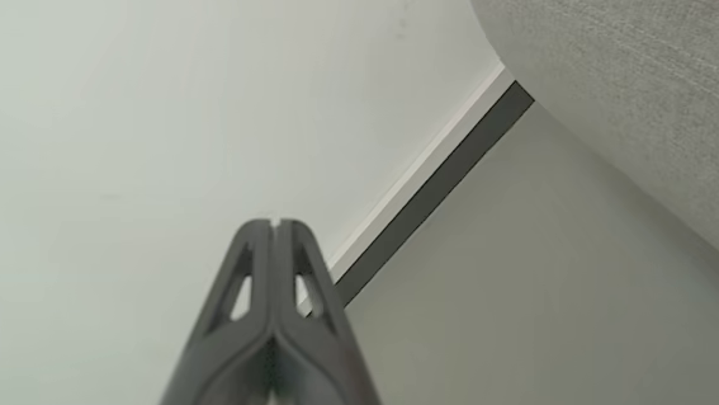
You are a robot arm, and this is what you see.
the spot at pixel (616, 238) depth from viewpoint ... 622 millimetres
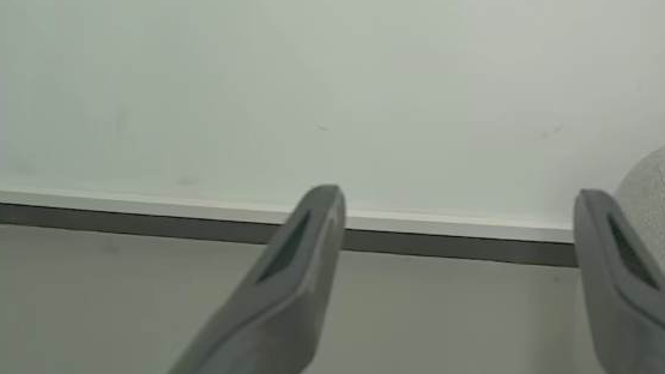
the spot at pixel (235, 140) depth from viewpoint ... 824 millimetres
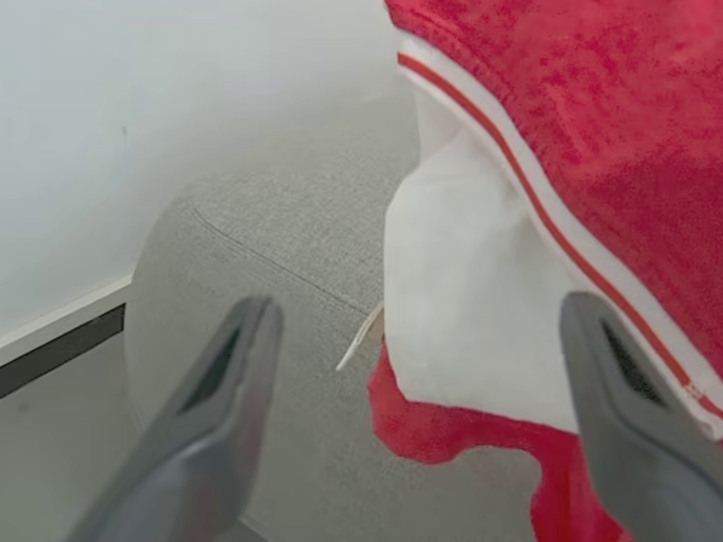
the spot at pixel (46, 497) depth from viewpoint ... 665 millimetres
